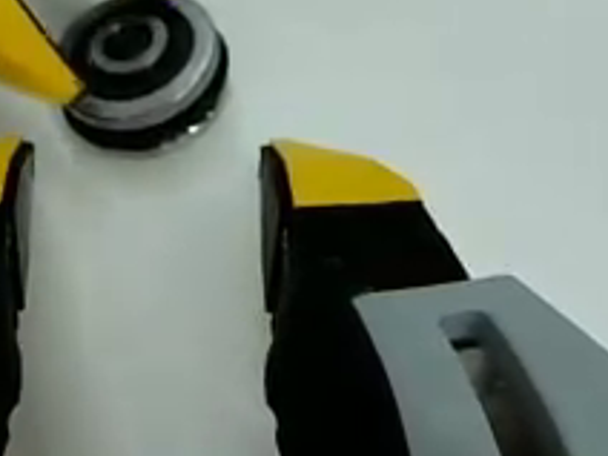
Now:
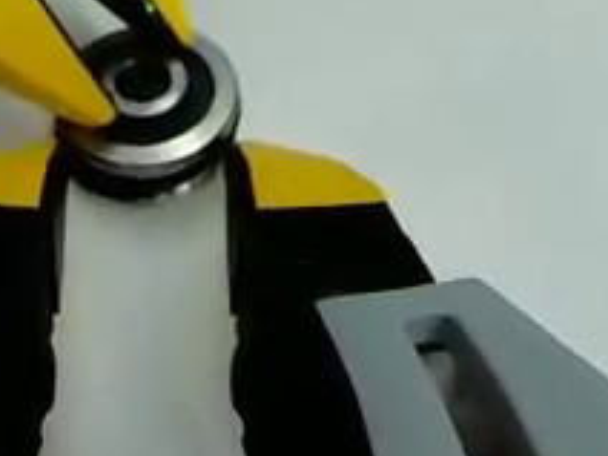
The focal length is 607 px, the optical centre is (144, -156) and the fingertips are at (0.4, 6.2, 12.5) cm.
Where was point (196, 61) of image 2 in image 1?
[175, 16]
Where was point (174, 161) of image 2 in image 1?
[158, 111]
